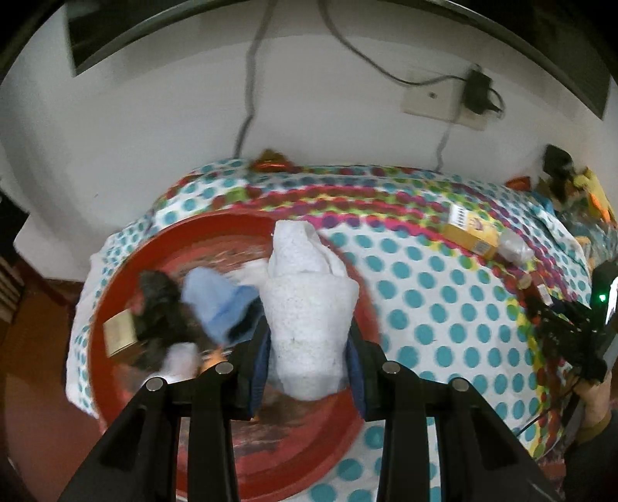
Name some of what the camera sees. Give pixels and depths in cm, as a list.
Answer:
- white rolled sock (306,309): 9.6 cm
- small tan box (119,336): 18.2 cm
- light blue sock (216,304): 19.0 cm
- dark sock (162,304): 21.0 cm
- red round tray (317,443): 16.7 cm

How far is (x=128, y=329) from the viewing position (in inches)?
7.37

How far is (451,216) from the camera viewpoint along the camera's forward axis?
0.289 metres

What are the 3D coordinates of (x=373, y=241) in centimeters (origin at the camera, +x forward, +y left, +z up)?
(30.3, -8.5, 2.6)

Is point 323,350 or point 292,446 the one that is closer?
point 323,350

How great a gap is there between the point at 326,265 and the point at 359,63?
340 millimetres

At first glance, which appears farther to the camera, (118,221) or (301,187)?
(118,221)

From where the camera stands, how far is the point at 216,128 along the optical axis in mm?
349

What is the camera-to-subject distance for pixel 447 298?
25.1 centimetres

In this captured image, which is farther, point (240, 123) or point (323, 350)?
point (240, 123)

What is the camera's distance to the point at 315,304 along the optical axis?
0.317ft

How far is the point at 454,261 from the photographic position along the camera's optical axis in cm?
28.2

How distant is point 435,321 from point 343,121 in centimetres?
33.1

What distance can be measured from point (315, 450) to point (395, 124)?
18.09 inches

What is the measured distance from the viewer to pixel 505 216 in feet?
1.097

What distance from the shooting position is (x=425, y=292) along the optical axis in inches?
10.10

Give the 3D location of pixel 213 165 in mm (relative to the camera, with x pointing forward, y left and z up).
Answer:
(383, 171, 174)

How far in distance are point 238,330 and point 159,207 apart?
0.976ft
